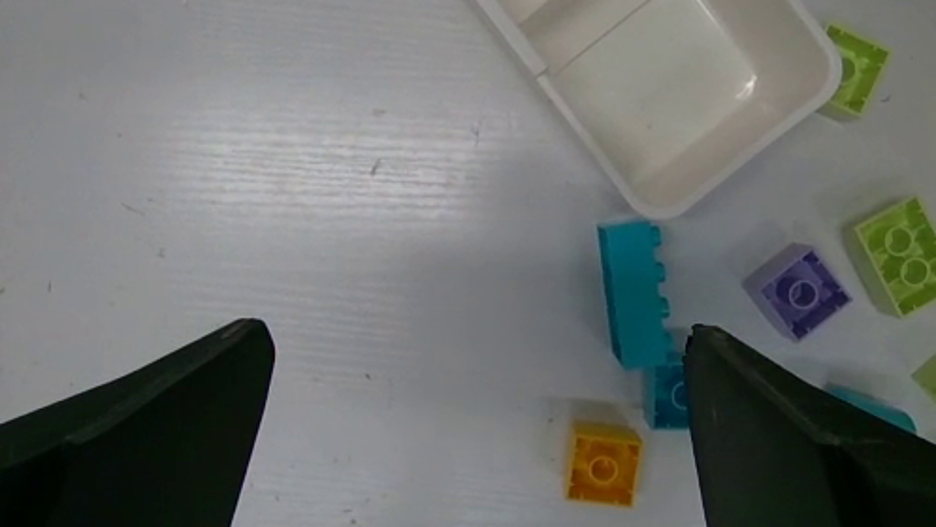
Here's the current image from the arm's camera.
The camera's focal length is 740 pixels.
The cyan lego @ (635,273) is the target. Which way does the purple lego @ (793,288) have to move in the image to reach it, right or left?
left
Does the cyan lego @ (635,273) span more than 2in in width?
no
So the gripper opens to 3in. Is the purple lego @ (793,288) too wide for it?
no
